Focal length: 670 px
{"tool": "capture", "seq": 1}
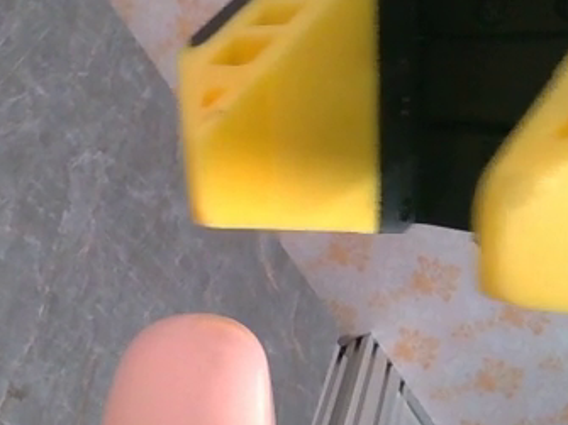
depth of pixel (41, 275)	40.9cm
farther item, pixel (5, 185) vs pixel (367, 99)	Pixel (5, 185)
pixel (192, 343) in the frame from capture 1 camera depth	7.6cm
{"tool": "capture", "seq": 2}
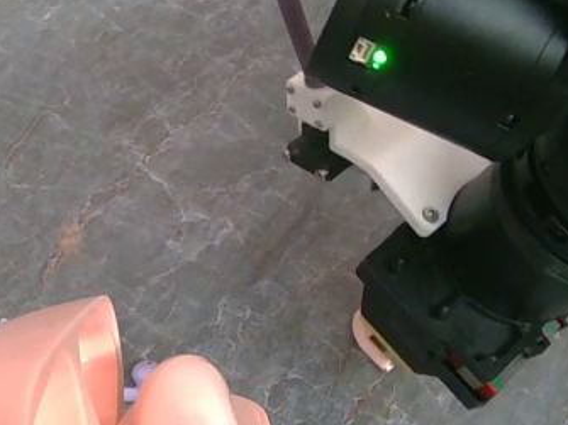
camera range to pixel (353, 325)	34.3cm
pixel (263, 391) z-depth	31.1cm
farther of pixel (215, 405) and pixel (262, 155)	Pixel (262, 155)
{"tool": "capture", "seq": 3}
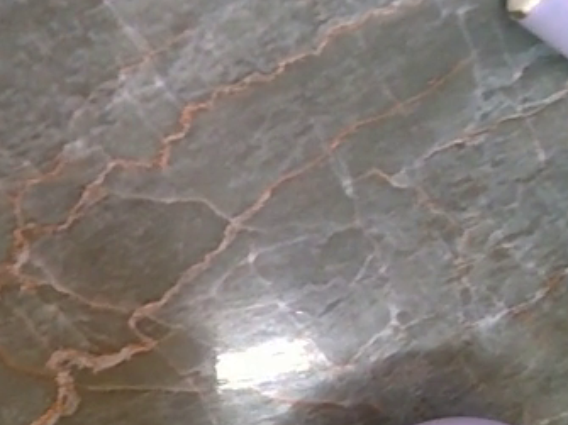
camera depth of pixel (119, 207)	8.3cm
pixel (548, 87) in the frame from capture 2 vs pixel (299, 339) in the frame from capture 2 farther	Pixel (299, 339) in the frame from capture 2
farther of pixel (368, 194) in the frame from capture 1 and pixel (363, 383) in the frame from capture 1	Pixel (363, 383) in the frame from capture 1
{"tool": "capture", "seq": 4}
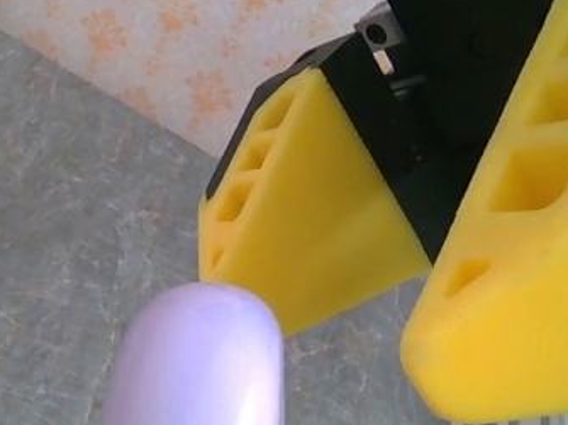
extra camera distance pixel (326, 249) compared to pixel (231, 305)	7.6cm
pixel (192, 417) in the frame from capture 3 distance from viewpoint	9.5cm
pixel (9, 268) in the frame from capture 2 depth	30.9cm
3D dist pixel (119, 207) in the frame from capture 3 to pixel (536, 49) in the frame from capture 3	6.3cm
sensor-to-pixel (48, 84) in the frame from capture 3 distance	7.6cm
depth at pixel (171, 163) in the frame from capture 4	65.8cm
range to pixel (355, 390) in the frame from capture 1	69.3cm
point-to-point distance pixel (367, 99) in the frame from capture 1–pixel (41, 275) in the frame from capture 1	32.4cm
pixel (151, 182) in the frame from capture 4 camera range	61.6cm
